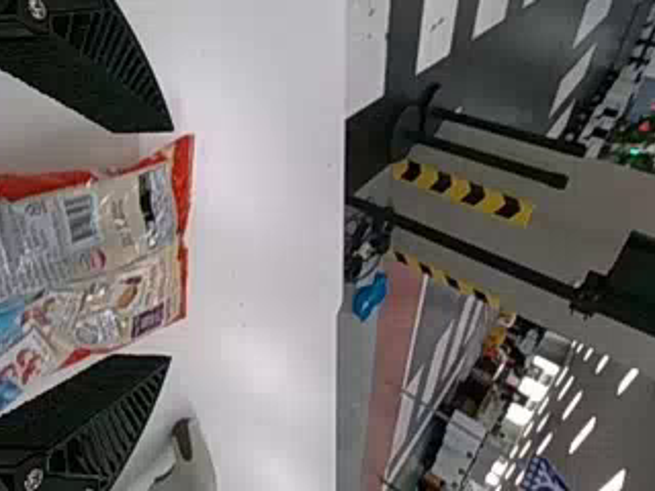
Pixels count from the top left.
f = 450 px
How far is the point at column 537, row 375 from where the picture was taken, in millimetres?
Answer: 10266 millimetres.
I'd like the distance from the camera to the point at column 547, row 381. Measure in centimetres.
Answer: 1019.4 centimetres.
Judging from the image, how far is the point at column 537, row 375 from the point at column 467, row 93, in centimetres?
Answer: 911.8 centimetres.
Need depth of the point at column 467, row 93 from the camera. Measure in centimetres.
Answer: 310.6 centimetres.
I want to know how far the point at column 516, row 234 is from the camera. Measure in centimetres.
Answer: 230.4 centimetres.
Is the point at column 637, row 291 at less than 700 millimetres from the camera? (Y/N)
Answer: N.
